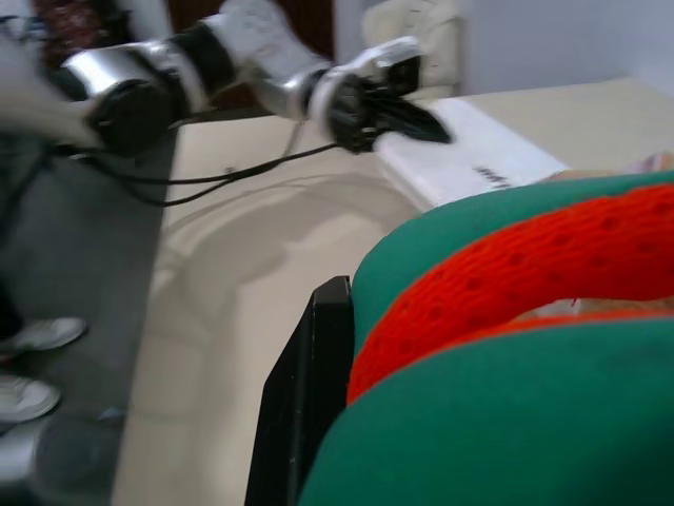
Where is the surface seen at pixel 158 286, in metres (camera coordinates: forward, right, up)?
(0.364, -0.152, -0.030)

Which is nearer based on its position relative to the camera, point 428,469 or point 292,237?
point 428,469

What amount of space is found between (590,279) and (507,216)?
1.7cm

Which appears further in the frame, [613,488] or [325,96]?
[325,96]

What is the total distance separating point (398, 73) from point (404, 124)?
0.057m

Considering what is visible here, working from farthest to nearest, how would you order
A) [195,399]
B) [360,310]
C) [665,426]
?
[195,399] → [360,310] → [665,426]

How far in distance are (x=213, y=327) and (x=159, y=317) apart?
0.156 ft

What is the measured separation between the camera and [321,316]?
7.4 cm

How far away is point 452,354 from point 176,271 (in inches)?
14.17

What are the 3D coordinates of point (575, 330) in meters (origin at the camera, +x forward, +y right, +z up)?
(0.051, 0.030, -0.010)

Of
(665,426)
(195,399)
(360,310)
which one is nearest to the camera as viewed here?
(665,426)

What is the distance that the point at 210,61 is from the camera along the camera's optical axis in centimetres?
35.1

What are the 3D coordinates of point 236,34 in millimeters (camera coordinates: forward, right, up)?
(359, -83, 190)

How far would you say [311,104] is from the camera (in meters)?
0.377

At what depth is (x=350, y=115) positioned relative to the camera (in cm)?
35.1

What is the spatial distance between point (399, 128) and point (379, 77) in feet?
0.181

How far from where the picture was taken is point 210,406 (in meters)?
0.285

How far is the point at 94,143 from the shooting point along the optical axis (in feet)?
1.051

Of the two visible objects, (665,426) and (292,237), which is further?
(292,237)

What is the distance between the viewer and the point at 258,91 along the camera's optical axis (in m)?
0.404

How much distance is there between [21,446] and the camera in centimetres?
37.8

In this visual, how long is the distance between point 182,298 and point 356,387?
321 mm

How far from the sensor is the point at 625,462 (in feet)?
0.143
